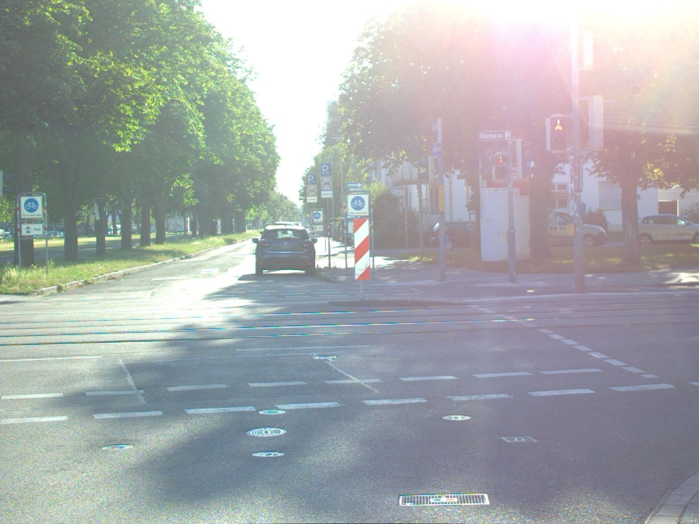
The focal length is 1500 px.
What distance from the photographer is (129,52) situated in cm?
4487

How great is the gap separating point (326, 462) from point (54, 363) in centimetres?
666

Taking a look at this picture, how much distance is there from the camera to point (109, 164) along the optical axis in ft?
219

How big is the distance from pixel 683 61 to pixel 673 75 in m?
0.46

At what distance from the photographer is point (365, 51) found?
56.7 metres

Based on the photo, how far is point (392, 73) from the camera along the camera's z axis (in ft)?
180

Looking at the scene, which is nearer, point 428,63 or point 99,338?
point 99,338

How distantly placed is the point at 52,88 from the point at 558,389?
27.3m

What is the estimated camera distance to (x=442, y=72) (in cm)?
4446

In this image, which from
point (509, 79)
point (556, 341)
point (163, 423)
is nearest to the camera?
point (163, 423)

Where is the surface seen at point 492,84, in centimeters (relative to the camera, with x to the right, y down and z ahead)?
(353, -435, 3699)

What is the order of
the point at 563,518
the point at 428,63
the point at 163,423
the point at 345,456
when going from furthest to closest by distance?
the point at 428,63, the point at 163,423, the point at 345,456, the point at 563,518

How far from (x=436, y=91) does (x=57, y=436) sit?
118 ft

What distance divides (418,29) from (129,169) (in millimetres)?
27189

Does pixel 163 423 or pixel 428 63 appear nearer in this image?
pixel 163 423

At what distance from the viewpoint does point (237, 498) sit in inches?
329

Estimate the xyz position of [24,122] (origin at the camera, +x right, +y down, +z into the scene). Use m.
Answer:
(-8.97, -3.84, 41.36)

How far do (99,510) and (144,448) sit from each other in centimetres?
206

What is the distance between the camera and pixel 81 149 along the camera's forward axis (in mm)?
60108

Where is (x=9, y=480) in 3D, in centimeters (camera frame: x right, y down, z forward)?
(-205, 131, 904)

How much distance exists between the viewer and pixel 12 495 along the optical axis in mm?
8554

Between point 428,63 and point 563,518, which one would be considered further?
point 428,63

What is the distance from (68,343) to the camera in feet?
58.5
